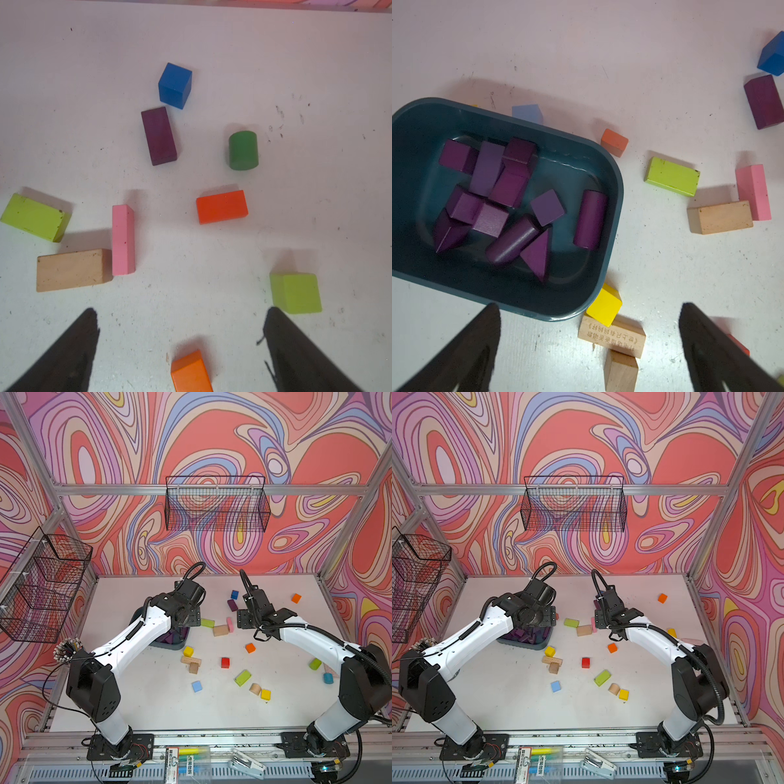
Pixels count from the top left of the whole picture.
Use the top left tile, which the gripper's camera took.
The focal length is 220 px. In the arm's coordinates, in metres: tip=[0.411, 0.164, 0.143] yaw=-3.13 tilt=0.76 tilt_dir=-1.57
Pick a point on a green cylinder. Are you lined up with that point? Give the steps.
Green cylinder: at (243, 150)
Going straight down, the gripper lands at: (180, 291)
Offset right in the image ≈ 0.066 m
Offset up in the image ≈ 0.131 m
Image right, in the arm's axes = (cos(yaw), sin(yaw)) = (cos(-3.13), sin(-3.13)) = (-1.000, -0.012)
Image up, in the arm's axes = (-sin(yaw), cos(yaw)) = (0.012, -1.000)
Move = offset right × image right + offset up × image up = 0.066 × (-1.000, -0.012) + 0.131 × (0.012, -1.000) = (-0.064, -0.132) m
New position = tip + move = (0.411, 0.164) + (-0.064, -0.132) = (0.347, 0.032) m
Length of the move = √((-0.064)² + (-0.132)²) = 0.147 m
Lined up (within 0.02 m)? 0.147 ≥ 0.02, so no
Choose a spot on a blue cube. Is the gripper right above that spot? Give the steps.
Blue cube: at (175, 85)
Going straight down, the gripper lands at: (180, 291)
Offset right in the image ≈ -0.007 m
Offset up in the image ≈ 0.203 m
Image right, in the arm's axes = (cos(yaw), sin(yaw)) = (cos(-3.13), sin(-3.13)) = (-1.000, -0.012)
Image up, in the arm's axes = (-sin(yaw), cos(yaw)) = (0.012, -1.000)
Move = offset right × image right + offset up × image up = -0.007 × (-1.000, -0.012) + 0.203 × (0.012, -1.000) = (0.009, -0.203) m
New position = tip + move = (0.411, 0.164) + (0.009, -0.203) = (0.420, -0.039) m
Length of the move = √(0.009² + (-0.203)²) = 0.203 m
Lined up (within 0.02 m)? 0.203 ≥ 0.02, so no
